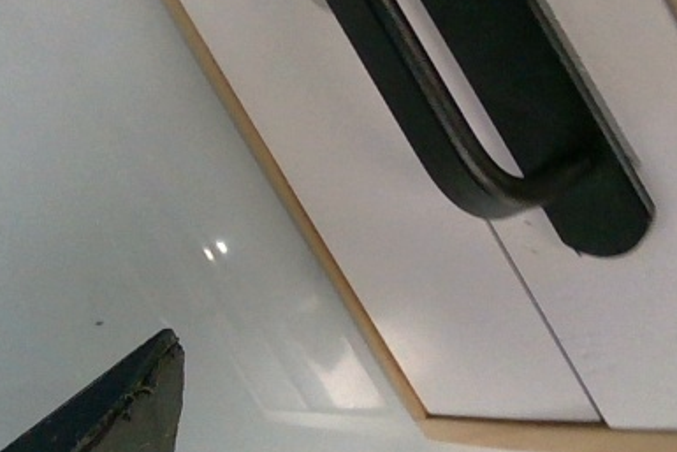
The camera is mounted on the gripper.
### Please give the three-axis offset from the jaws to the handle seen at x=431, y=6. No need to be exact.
left: 0.00 metres, then up: 0.03 metres, then forward: 0.07 metres

